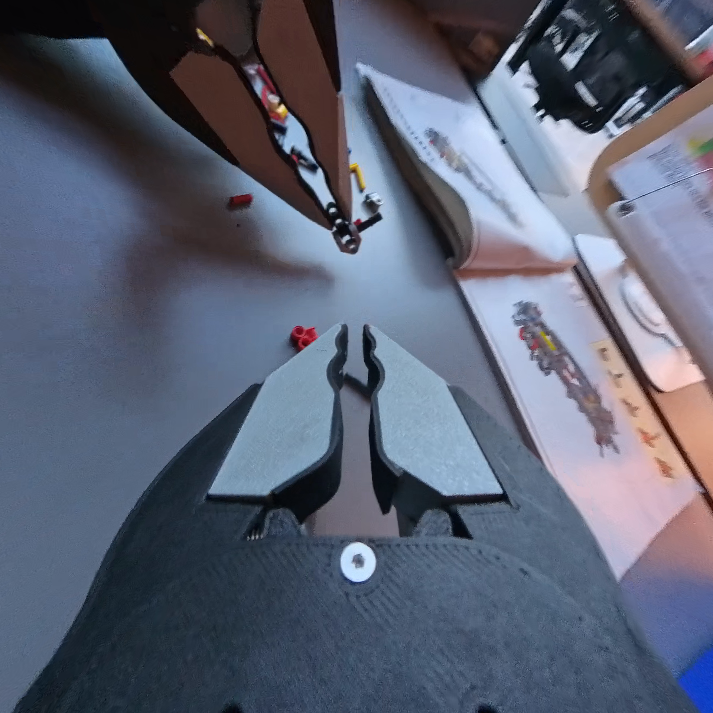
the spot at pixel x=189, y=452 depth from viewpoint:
7.3cm
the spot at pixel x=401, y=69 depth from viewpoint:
37.9cm
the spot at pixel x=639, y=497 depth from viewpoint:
25.6cm
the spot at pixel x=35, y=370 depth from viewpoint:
12.6cm
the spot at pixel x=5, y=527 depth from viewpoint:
10.7cm
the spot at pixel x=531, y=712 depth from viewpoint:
3.6cm
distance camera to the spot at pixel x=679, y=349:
40.9cm
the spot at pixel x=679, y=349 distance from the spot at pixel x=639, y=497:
28.3cm
